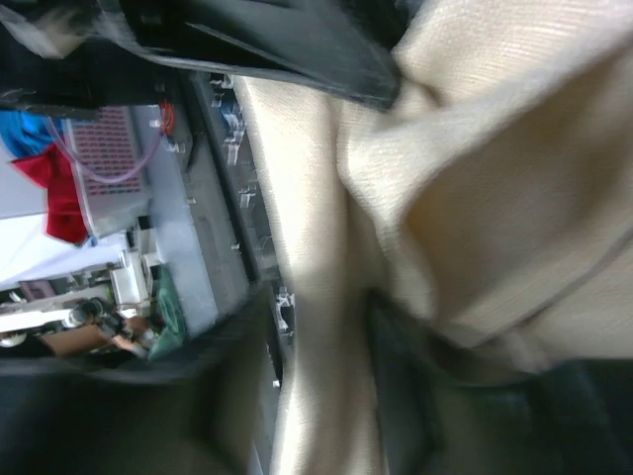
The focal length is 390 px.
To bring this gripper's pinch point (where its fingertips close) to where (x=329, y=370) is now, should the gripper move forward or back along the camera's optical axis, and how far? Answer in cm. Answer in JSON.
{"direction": "back", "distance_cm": 2.2}

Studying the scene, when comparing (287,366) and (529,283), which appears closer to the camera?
(529,283)

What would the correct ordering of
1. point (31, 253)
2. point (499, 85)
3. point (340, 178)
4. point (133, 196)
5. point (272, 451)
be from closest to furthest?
point (499, 85) < point (340, 178) < point (272, 451) < point (133, 196) < point (31, 253)

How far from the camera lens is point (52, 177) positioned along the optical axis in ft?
2.033

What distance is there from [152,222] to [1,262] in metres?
2.590

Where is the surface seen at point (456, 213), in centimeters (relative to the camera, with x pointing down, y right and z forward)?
(-0.8, 3.8, 10.7)

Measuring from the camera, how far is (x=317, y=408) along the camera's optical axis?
0.409 feet

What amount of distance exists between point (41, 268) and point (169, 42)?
10.554ft

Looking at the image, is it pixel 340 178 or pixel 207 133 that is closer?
pixel 340 178

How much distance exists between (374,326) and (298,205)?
0.145ft

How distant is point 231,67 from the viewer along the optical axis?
0.109 m

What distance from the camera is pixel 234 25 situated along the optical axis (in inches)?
3.82

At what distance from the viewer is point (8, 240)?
2561 millimetres

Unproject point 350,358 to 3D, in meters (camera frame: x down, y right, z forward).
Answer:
(0.040, 0.010, 0.131)

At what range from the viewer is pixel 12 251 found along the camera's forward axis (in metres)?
2.591

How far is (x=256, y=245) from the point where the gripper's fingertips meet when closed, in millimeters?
143

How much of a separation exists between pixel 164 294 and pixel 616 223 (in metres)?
0.771

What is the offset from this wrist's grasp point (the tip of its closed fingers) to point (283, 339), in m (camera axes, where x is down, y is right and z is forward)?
(0.050, -0.024, 0.124)

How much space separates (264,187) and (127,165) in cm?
50.7

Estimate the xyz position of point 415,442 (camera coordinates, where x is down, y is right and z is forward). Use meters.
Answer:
(0.033, 0.016, 0.063)

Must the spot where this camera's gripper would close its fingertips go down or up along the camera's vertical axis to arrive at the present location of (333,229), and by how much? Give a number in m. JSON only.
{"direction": "up", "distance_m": 0.023}

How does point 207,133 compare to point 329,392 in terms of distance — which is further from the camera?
point 207,133

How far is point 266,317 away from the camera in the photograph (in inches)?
4.61

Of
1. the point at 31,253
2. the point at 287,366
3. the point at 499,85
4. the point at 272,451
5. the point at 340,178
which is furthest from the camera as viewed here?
the point at 31,253

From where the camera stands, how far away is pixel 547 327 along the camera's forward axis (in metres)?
0.099

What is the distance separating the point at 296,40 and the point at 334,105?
2.5 cm

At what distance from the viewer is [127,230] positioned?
0.837 m
